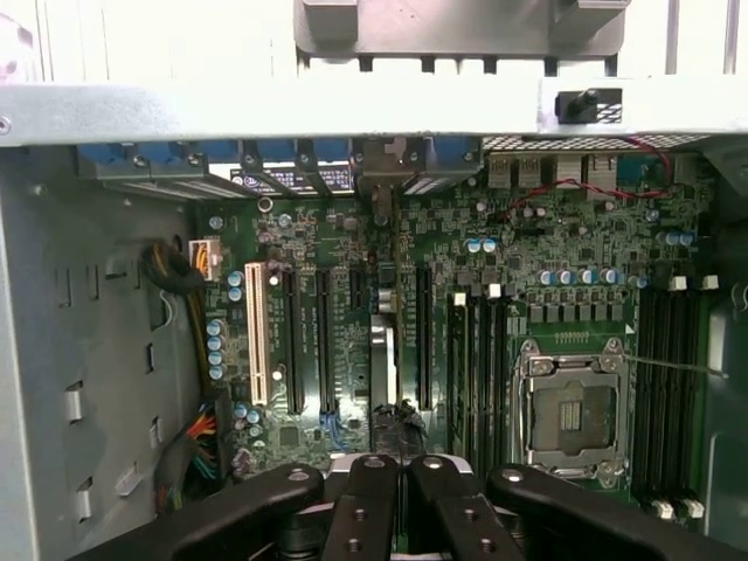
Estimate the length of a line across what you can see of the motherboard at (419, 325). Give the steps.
Real size: about 31.3 cm
Edges: (206, 321), (699, 332)
Apparent size = sqrt((699 - 206)^2 + (332 - 321)^2) = 493 px
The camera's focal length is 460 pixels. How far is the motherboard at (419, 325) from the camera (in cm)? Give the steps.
Distance from the camera = focal length * real size / apparent size = 460 * 31.3 / 493 = 29.2 cm
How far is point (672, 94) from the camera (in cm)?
13.2
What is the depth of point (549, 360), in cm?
29.1
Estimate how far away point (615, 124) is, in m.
0.133
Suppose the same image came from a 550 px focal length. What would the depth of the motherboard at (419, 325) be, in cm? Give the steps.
Distance from the camera = focal length * real size / apparent size = 550 * 31.3 / 493 = 34.9 cm
